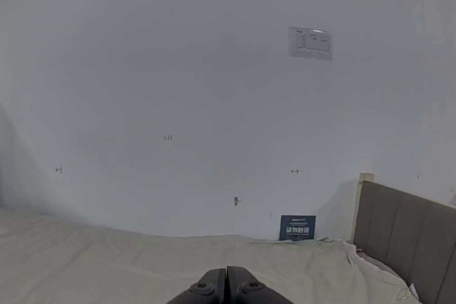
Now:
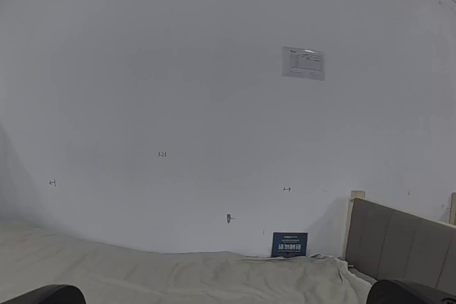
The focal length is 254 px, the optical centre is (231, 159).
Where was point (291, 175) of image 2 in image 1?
[299, 158]
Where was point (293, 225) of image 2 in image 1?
[301, 208]
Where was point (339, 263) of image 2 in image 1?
[347, 246]
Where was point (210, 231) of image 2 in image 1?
[218, 214]
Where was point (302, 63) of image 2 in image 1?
[309, 44]
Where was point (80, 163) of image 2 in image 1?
[87, 149]
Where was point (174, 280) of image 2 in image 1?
[181, 264]
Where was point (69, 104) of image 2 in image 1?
[74, 90]
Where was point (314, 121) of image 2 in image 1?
[321, 103]
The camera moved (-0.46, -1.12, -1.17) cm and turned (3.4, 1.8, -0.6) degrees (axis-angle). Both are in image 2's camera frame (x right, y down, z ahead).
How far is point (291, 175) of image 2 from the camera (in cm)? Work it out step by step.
Same point in image 1: (299, 158)
Lens distortion: small
Corrected for the turn = (299, 158) rotated by (-3.4, -1.8, 0.6) degrees = (291, 174)
Disparity in y = 174 - 175 = -1 px, too small to triangulate
Estimated depth: about 120.9 cm
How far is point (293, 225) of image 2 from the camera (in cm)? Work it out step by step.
Same point in image 1: (301, 208)
Lens distortion: small
Corrected for the turn = (301, 208) rotated by (-3.4, -1.8, 0.6) degrees = (293, 224)
Disparity in y = 224 - 225 = -1 px, too small to triangulate
Estimated depth: about 120.8 cm
